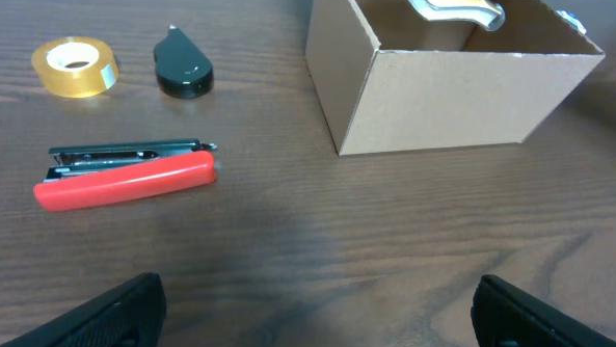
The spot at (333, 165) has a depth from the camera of 27.0 centimetres.
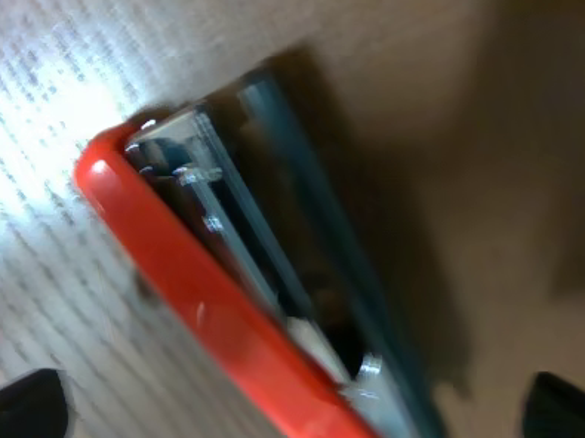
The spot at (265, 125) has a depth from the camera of 9.0 centimetres.
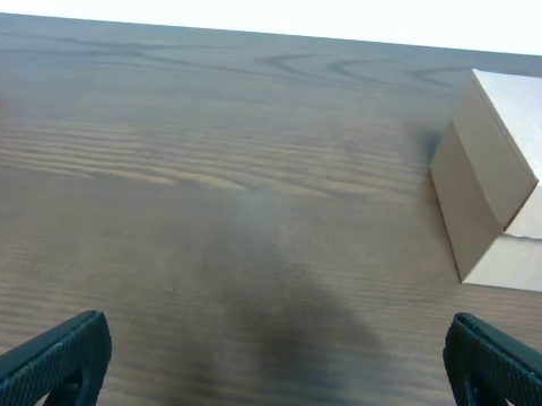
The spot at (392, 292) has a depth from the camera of 25.7 centimetres.
